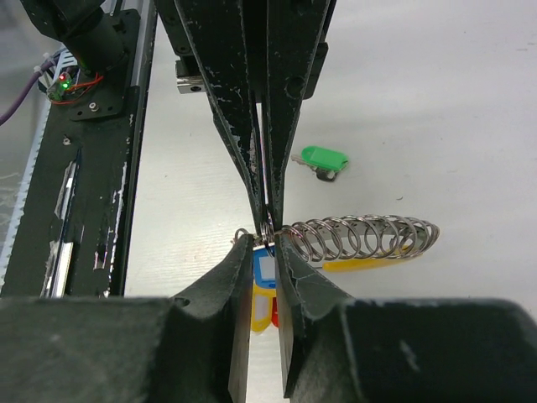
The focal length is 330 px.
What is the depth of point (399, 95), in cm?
36.0
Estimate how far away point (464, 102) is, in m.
0.346
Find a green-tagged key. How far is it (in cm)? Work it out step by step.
Pixel: (325, 161)
Edge pixels: (304, 147), (339, 171)
Apparent size = √((339 - 304)² + (171 - 147)²) = 42 px
Real size ≈ 4.5 cm
Distance = focal length × real size / apparent size = 330 × 4.5 / 42 = 35.4 cm
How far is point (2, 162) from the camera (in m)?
0.393
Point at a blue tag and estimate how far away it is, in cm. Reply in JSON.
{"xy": [263, 262], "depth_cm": 17.1}
